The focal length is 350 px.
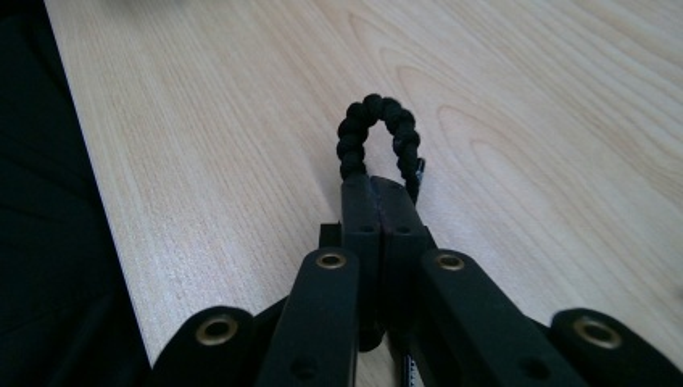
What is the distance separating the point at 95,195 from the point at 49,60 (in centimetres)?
9.3

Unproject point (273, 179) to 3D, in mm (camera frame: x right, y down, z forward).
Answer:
(-26, -6, 135)

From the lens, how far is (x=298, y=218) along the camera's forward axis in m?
0.127

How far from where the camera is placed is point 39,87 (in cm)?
16.3

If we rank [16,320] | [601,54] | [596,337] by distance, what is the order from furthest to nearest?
1. [601,54]
2. [16,320]
3. [596,337]

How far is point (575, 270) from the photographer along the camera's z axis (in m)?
0.117

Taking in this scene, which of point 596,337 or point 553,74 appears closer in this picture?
point 596,337

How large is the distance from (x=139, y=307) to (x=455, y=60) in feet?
0.543

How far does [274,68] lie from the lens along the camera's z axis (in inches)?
6.51

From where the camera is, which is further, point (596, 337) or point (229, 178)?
point (229, 178)

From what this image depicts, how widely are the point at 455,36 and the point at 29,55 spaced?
0.213m

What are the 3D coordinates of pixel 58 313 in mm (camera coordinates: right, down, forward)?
(-91, 39, 113)

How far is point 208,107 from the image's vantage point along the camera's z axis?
6.06 inches

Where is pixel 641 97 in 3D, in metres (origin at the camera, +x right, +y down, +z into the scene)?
(0.134, -0.043, 0.154)

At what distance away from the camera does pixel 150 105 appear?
15.5cm

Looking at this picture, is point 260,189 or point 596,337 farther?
point 260,189

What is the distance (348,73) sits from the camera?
0.535 feet

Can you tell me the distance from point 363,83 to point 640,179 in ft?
0.386

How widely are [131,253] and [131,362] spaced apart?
3.5 cm

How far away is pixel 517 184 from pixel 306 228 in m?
0.082

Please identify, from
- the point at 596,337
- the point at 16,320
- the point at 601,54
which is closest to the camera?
the point at 596,337

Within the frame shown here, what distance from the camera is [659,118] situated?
0.487 ft

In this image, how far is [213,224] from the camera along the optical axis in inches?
4.96
